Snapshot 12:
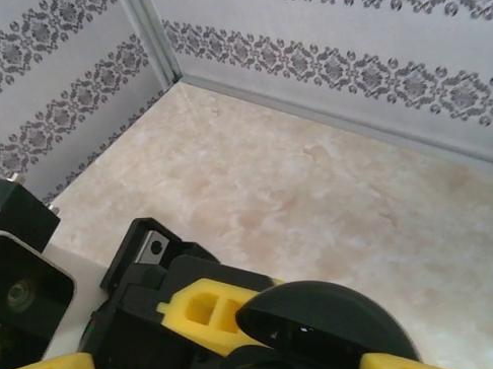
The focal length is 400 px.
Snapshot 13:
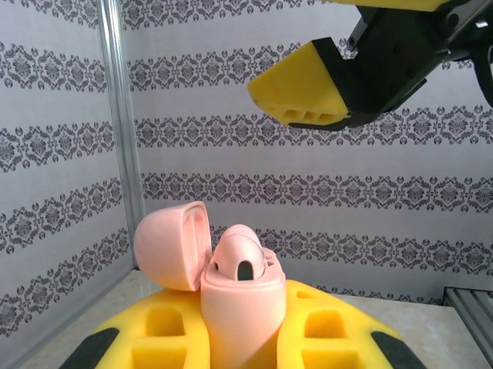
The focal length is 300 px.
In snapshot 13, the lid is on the left.
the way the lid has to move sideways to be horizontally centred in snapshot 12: left.
